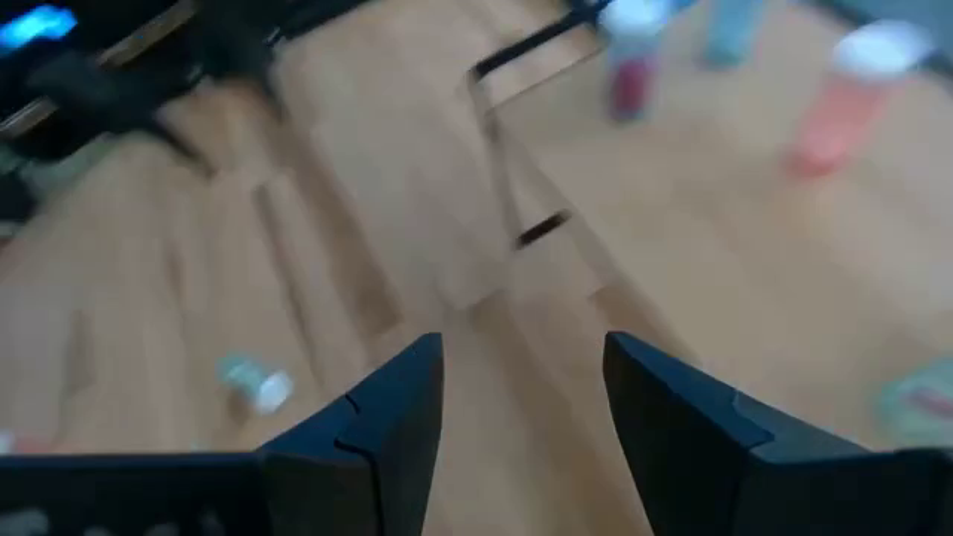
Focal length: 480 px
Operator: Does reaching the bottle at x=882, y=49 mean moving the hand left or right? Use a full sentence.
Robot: In the photo, the bottle at x=882, y=49 is found to the right of the gripper.
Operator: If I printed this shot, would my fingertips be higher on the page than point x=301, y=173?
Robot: No.
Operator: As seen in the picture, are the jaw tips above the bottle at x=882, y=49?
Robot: No.
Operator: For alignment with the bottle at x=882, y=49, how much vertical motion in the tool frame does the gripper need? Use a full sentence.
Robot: Relative to where the jaws point in the wrist view, the bottle at x=882, y=49 is 70 millimeters up.
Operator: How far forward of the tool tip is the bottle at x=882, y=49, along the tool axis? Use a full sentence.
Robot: The gripper's remaining advance to be level with the bottle at x=882, y=49 is 106 millimeters.
